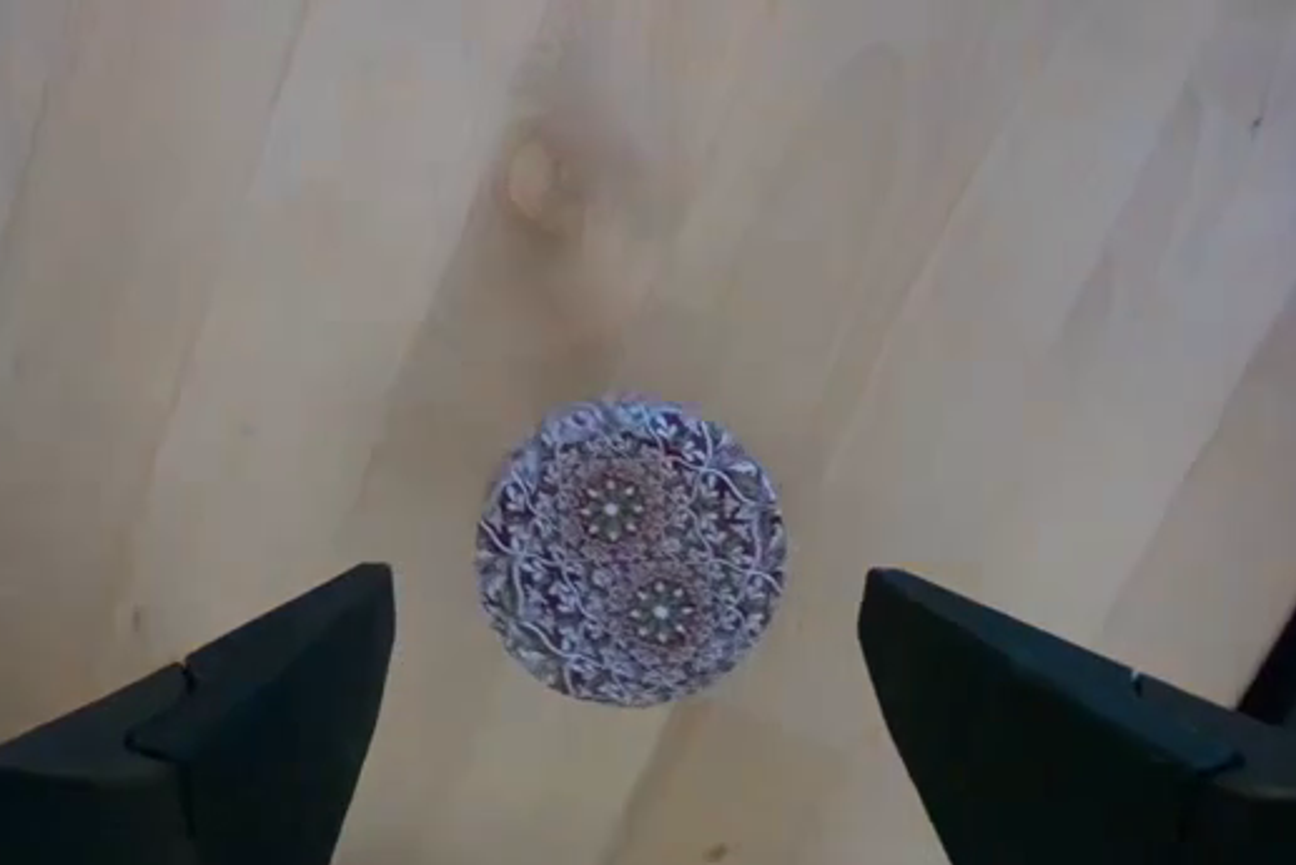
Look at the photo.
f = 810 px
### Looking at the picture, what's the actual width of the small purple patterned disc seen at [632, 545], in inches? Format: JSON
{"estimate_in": 2.4}

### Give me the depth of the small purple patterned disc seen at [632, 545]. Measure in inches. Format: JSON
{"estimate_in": 6.4}

